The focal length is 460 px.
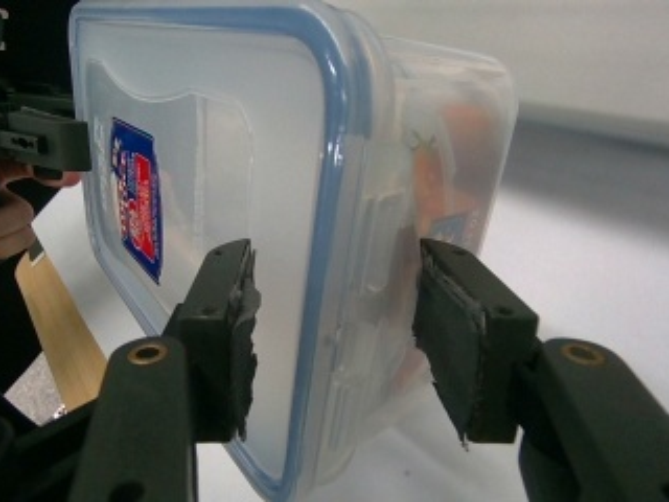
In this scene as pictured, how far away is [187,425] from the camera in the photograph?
52mm

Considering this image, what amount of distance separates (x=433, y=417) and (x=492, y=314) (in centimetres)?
12.7

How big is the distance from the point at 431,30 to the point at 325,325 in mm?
267

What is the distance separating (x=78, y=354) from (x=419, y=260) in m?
0.311

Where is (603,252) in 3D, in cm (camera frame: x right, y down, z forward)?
(10.6, 0.0, 18.9)

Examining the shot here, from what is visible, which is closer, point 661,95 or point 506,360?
point 506,360

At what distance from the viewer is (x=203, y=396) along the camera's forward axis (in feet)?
0.235

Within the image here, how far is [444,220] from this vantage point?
0.109m

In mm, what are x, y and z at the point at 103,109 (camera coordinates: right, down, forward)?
(-110, -67, 207)

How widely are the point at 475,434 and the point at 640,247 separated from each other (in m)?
0.145

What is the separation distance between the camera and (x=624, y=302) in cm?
17.7

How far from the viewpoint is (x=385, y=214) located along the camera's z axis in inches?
3.46

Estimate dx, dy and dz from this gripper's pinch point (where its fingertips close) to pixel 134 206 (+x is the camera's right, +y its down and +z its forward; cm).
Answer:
(-9.1, -2.7, 8.8)

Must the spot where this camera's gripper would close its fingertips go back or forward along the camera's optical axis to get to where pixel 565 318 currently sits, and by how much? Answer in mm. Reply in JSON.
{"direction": "forward", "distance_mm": 70}

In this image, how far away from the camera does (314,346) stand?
0.089 m

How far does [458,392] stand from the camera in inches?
3.19

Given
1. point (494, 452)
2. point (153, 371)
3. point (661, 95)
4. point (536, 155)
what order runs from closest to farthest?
point (153, 371), point (494, 452), point (661, 95), point (536, 155)

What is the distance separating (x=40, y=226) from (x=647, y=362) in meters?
0.512

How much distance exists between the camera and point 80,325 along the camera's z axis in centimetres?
33.7

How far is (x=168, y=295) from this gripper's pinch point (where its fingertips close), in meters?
0.109

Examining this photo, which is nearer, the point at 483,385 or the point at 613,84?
the point at 483,385

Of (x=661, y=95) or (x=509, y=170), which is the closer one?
(x=661, y=95)

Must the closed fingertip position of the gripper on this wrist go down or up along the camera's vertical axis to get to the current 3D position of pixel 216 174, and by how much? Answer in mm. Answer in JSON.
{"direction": "up", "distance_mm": 29}

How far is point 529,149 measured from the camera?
231 mm

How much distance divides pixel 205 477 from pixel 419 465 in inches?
4.18

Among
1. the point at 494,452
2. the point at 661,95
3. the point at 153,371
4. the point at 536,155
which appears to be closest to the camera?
the point at 153,371

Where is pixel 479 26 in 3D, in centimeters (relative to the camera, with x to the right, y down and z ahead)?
(8.5, -13.2, 27.4)
